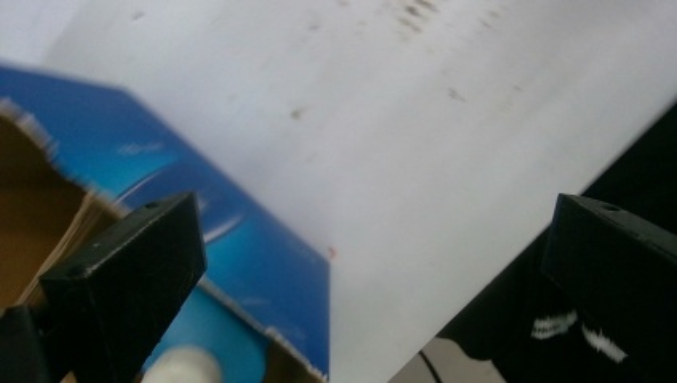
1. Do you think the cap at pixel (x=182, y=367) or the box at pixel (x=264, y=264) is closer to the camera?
the cap
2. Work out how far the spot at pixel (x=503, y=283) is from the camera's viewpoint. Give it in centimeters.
around 43.3 cm
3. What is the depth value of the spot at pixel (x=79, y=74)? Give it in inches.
around 11.7 in
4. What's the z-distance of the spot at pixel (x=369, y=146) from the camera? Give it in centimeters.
around 32.0 cm
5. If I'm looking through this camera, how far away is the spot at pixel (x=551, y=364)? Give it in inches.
around 17.8 in
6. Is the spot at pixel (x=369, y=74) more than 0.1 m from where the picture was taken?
yes
